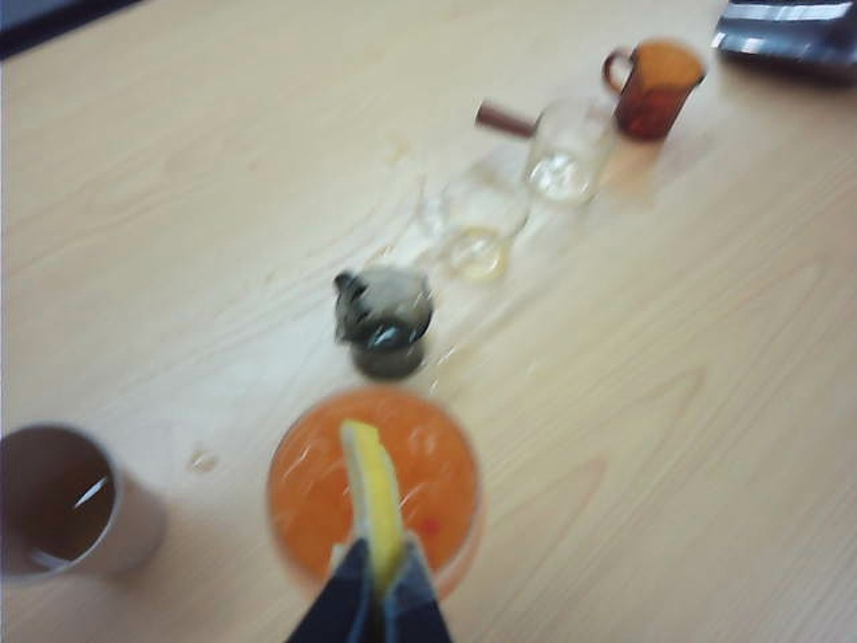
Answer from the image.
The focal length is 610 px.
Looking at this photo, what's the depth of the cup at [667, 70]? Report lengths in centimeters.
around 49.3cm

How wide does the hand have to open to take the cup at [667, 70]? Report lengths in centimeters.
around 7.7cm

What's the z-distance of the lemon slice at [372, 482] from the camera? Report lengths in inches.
around 4.4in

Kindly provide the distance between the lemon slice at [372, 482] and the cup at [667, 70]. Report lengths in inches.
around 19.2in

